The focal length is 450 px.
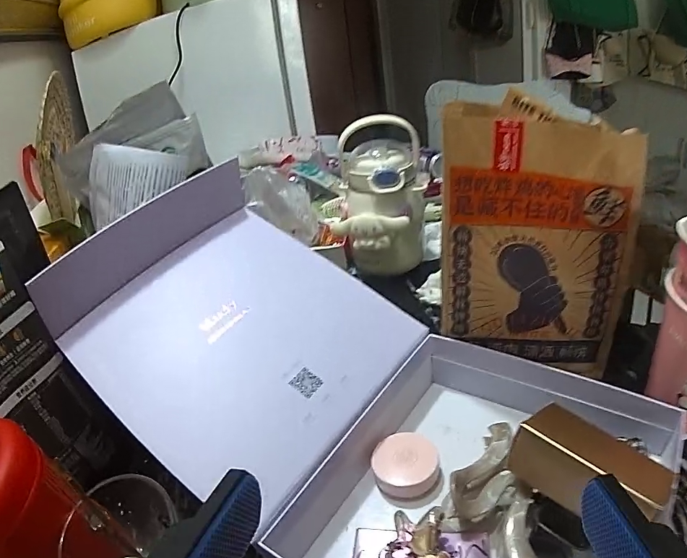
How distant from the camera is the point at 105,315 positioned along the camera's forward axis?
1.054 ft

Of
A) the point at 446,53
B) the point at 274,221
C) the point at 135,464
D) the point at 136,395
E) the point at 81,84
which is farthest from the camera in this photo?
the point at 446,53

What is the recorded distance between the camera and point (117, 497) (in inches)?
8.96

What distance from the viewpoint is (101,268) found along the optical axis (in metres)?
0.320

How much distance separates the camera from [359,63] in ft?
11.860

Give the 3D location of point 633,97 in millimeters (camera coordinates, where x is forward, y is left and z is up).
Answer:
(1794, -1410, 1016)

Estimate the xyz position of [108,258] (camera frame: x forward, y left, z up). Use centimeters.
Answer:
(32.3, 19.0, 2.4)

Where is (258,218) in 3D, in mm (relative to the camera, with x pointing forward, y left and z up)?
(429, 84, 60)

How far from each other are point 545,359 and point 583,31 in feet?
6.053

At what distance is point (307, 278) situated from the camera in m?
0.381

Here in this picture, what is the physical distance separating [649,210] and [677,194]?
12.80 inches

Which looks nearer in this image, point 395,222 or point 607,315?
point 607,315

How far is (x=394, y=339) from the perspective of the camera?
1.160ft

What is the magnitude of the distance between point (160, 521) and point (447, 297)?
0.268 m

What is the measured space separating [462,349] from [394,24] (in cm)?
358.7

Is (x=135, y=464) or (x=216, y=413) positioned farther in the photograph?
(x=135, y=464)

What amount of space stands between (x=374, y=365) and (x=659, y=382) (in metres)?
0.228

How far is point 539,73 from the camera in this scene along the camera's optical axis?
1672mm

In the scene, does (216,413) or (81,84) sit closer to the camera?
(216,413)

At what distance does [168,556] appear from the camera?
0.233 ft

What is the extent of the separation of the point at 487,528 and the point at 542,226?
8.68 inches

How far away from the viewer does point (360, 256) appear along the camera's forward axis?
0.539 metres

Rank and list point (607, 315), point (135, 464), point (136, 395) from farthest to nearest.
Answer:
point (135, 464) → point (607, 315) → point (136, 395)
